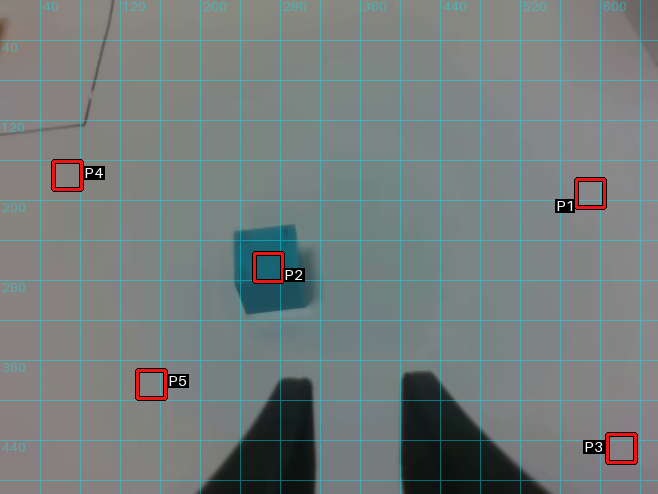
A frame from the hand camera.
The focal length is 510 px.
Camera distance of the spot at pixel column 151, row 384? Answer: 12.1 inches
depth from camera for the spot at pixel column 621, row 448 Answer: 11.0 inches
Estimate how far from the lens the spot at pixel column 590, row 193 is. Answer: 14.5 inches
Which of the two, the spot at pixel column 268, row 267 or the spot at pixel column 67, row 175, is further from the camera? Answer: The spot at pixel column 67, row 175
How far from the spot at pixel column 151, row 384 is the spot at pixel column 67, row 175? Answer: 7.4 inches
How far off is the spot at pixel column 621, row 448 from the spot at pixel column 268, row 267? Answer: 8.5 inches
